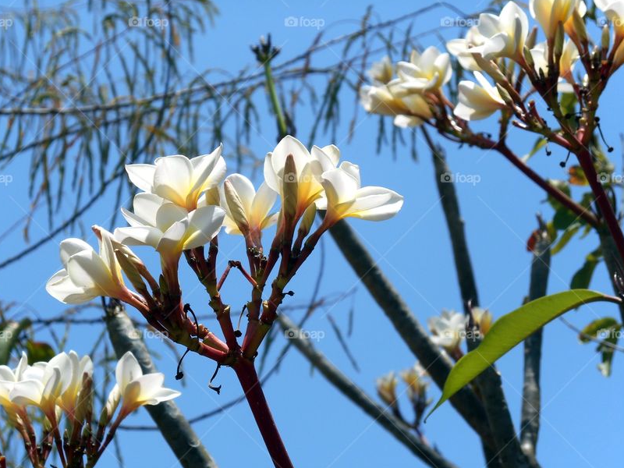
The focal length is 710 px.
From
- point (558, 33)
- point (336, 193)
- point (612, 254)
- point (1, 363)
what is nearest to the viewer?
point (336, 193)

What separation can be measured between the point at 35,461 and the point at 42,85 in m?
1.39

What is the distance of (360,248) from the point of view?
1.45 m

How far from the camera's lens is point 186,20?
6.64ft

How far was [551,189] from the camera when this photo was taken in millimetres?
1025

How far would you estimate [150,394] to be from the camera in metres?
0.77

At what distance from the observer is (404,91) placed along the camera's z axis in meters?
1.22

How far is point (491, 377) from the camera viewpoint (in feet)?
3.74

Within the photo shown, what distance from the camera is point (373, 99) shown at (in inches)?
51.4

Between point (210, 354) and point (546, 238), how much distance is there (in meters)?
1.08

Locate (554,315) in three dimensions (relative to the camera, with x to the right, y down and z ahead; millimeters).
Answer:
(264, 89, 786)

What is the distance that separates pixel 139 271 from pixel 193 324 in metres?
0.07

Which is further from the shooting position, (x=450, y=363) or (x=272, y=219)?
(x=450, y=363)

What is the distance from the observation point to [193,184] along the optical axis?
2.11 feet

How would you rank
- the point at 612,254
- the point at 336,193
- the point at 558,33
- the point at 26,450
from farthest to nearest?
1. the point at 612,254
2. the point at 558,33
3. the point at 26,450
4. the point at 336,193

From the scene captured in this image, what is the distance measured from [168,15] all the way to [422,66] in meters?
0.97

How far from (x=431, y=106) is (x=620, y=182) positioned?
598 millimetres

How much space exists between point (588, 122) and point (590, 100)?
3 centimetres

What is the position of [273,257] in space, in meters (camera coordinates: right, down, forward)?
(-0.03, 0.02, 0.61)

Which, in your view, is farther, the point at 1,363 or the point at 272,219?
the point at 1,363

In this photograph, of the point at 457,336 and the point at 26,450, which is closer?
the point at 26,450

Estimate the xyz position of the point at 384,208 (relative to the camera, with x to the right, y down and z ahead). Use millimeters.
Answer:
(67, -23, 657)

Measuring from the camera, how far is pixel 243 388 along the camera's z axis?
0.56 m
